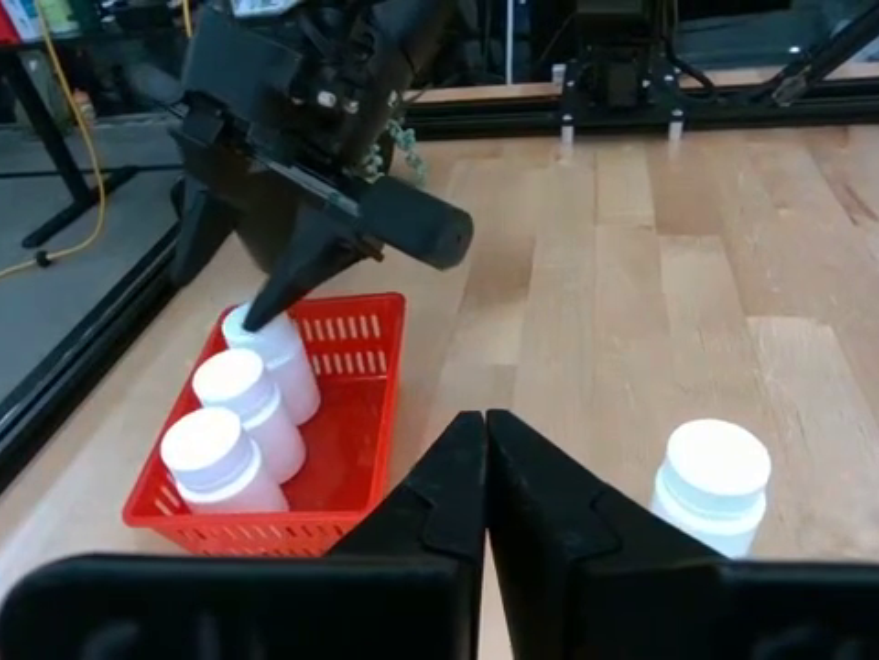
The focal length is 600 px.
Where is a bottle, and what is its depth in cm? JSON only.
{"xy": [715, 470], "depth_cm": 21.5}
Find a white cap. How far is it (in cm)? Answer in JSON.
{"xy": [206, 448], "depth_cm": 25.2}
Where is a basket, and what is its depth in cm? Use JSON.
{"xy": [348, 327], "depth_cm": 35.4}
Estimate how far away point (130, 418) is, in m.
0.376
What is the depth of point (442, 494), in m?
0.072
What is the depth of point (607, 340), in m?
0.380
